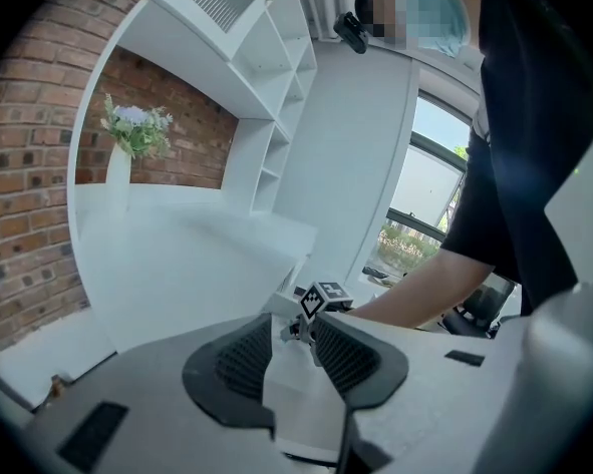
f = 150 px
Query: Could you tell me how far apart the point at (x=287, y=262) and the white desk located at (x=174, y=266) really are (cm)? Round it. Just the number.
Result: 26
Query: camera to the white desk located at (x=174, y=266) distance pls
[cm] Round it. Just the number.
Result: 22
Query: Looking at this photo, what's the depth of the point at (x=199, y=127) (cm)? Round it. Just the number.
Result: 58
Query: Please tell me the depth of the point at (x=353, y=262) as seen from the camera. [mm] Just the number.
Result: 1301
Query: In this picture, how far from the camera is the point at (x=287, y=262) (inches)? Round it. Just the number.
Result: 16
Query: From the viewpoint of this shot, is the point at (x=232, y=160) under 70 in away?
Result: yes
